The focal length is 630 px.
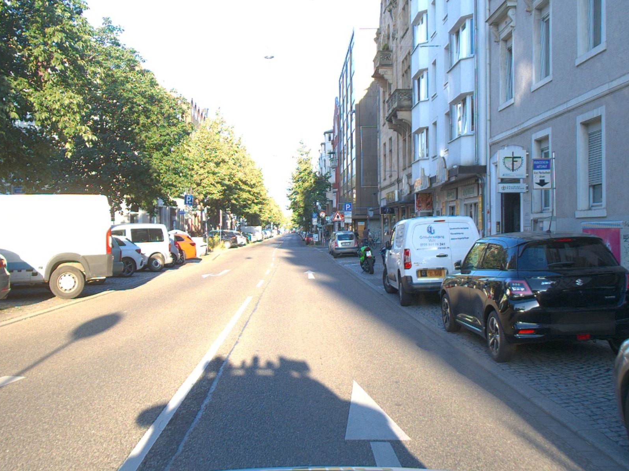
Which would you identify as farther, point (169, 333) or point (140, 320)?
point (140, 320)

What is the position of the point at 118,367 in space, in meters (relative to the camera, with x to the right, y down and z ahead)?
(-2.25, 1.44, 7.26)

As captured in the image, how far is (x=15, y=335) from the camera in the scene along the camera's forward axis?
30.9ft

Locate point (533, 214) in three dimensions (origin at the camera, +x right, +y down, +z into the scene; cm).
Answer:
(627, -58, 1824)

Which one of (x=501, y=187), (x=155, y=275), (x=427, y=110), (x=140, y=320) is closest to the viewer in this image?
(x=140, y=320)

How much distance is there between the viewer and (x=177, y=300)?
14.8 meters

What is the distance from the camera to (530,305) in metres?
7.21

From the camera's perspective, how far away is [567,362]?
24.4 feet

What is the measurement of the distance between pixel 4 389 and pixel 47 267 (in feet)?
27.1

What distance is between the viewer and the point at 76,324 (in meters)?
10.8

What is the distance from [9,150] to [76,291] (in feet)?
14.9

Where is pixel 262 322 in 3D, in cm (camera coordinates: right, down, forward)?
(-92, 148, 1133)

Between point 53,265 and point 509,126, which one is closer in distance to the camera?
point 53,265

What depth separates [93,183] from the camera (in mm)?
29497

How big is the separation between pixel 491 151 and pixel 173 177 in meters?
16.0

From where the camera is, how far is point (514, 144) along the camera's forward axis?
780 inches

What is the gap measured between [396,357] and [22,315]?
7.29 m

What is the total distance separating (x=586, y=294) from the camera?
7126mm

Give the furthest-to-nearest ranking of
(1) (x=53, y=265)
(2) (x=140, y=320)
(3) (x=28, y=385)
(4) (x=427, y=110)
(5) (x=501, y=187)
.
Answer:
(4) (x=427, y=110) > (5) (x=501, y=187) > (1) (x=53, y=265) > (2) (x=140, y=320) > (3) (x=28, y=385)

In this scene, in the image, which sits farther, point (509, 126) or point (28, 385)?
point (509, 126)

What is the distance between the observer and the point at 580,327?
23.5ft

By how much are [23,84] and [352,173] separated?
199 ft

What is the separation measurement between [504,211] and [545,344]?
13.9 metres
